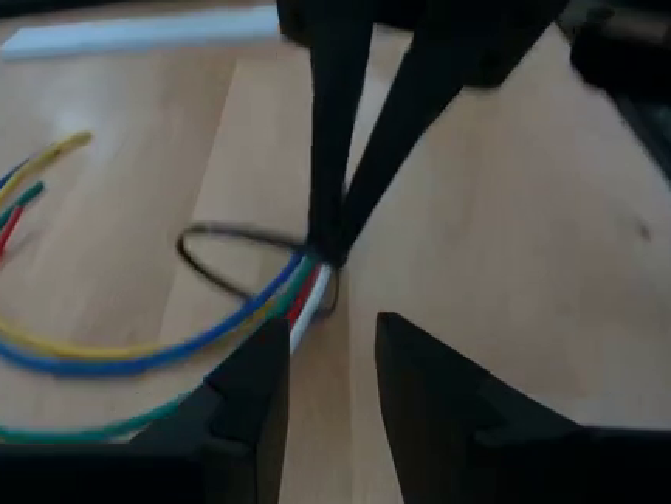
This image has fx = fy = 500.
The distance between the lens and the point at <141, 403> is 0.19 m.
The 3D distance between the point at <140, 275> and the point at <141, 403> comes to 0.08 m.
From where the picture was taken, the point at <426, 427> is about 0.08 m away.
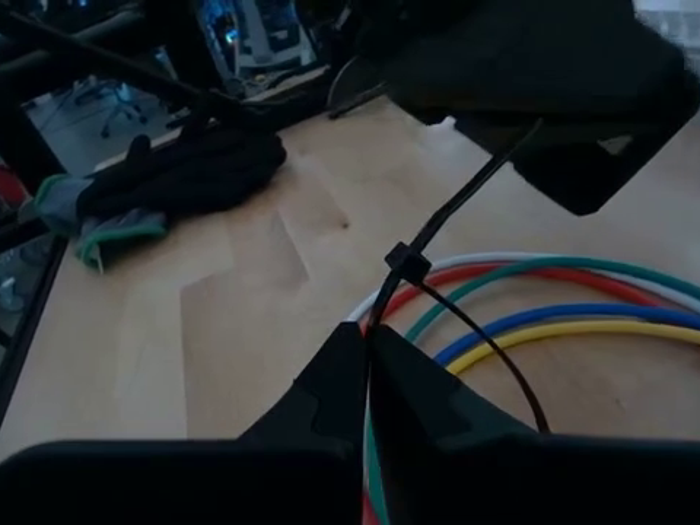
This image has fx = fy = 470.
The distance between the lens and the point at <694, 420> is 0.18 m.
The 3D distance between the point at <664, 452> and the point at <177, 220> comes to 0.43 m.
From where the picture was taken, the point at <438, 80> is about 0.13 m away.
